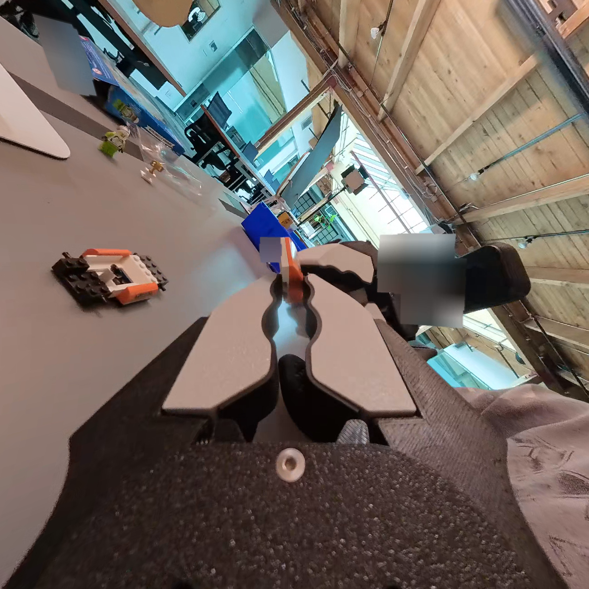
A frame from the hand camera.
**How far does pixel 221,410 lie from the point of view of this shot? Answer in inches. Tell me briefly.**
From where the picture was taken, pixel 221,410 is about 2.5 inches away.

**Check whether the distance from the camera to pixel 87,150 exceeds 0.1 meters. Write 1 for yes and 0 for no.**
1

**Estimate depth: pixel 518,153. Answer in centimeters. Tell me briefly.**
Relative to the camera, pixel 518,153 sits at a depth of 297.7 centimeters.

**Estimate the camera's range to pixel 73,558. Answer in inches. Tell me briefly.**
From where the picture was taken, pixel 73,558 is about 1.5 inches away.

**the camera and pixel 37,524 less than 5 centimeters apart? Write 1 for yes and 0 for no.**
0

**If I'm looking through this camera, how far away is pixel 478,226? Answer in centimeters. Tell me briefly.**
The distance between the lens and pixel 478,226 is 436.4 centimeters.

